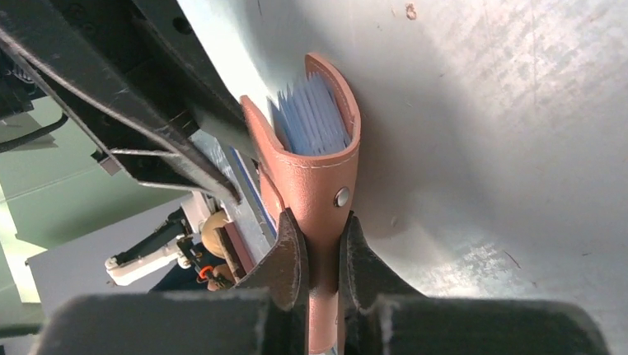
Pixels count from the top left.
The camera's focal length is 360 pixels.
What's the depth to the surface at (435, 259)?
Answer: 132 mm
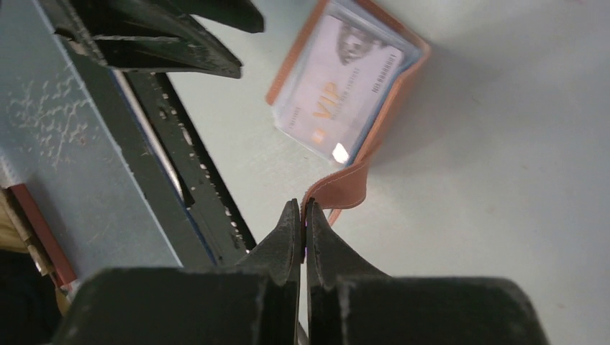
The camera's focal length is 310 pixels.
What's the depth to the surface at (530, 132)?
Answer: 177 mm
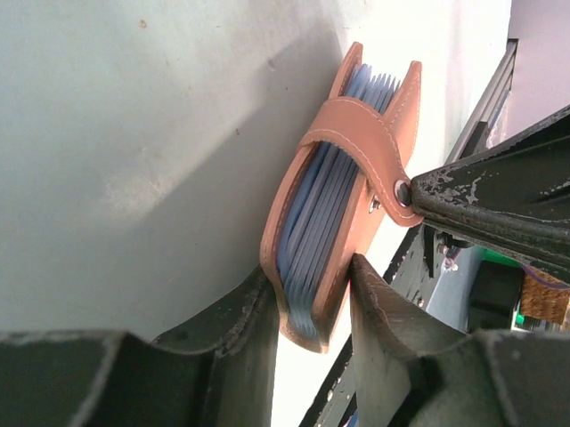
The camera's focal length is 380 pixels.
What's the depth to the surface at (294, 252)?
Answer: 122 mm
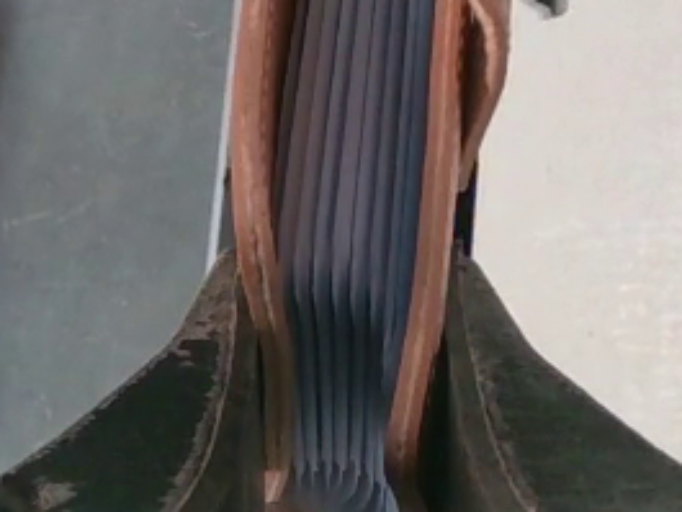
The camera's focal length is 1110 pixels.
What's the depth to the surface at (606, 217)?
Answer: 289 mm
